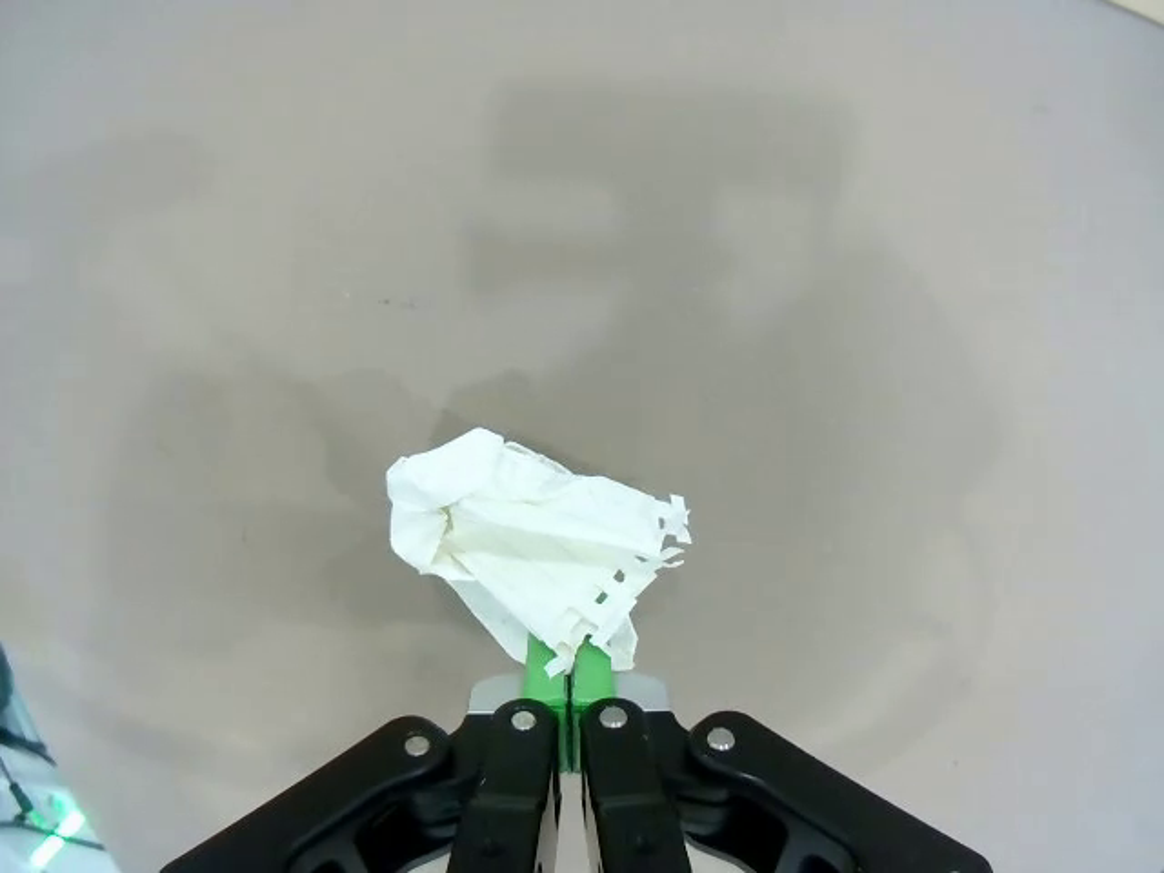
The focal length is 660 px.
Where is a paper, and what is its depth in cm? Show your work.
Pixel: (551, 553)
Endpoints: (391, 507), (638, 593)
Size in pixels = sqrt((638 - 391)^2 + (593 - 507)^2) = 262 px
Actual size ≈ 5.4 cm
Distance from the camera = focal length * actual size / size in pixels = 660 * 5.4 / 262 = 13.6 cm
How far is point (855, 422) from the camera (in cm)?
15.2
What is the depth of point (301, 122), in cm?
13.5
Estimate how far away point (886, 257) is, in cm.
13.9
